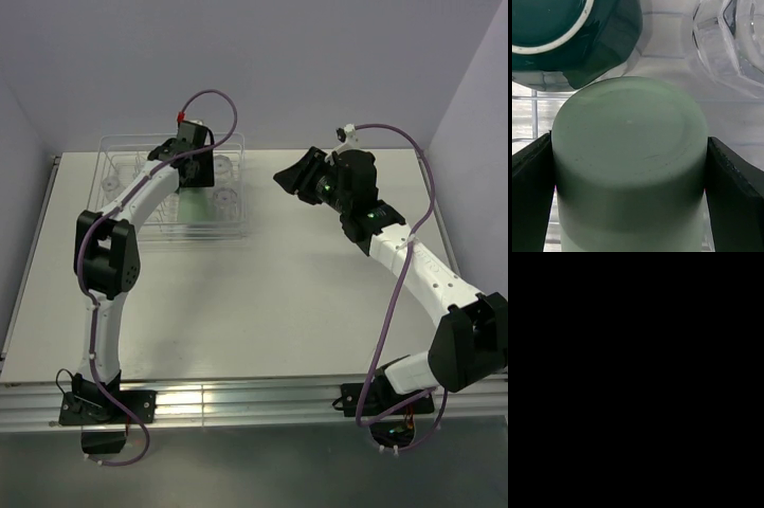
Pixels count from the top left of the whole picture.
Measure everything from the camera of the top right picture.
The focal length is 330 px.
[request] Give an estimate of the distance between point [552, 242] and the pale mint-green cup at [631, 152]. Answer in cm. Roughly is fine. Number only.
[reply] 19
[request] Compare the depth of point [673, 13] and the pale mint-green cup at [631, 152]; which is closer to the camera?
[reply] pale mint-green cup at [631, 152]
[request] From where this photo was taken, how far away is point [577, 104] (cm)? Roughly is fine. Number only.
[reply] 13
[request] Need depth of point [755, 14] from the camera. Answer in cm. Roughly is fine. Number only.
[reply] 13
